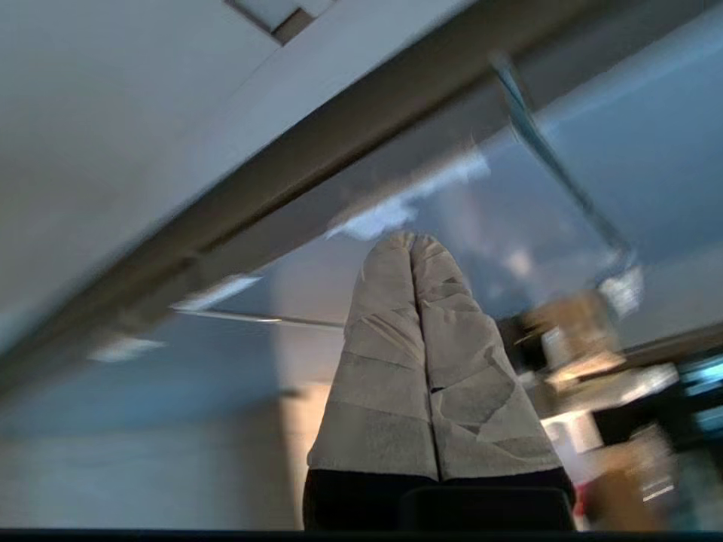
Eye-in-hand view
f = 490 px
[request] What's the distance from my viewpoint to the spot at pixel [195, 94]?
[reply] Roughly 34.5 centimetres.
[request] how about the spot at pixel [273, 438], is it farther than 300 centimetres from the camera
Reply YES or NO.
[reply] NO
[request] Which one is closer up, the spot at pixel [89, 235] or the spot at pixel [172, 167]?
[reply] The spot at pixel [172, 167] is closer.
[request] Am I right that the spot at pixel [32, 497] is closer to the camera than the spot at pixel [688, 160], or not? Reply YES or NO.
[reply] NO
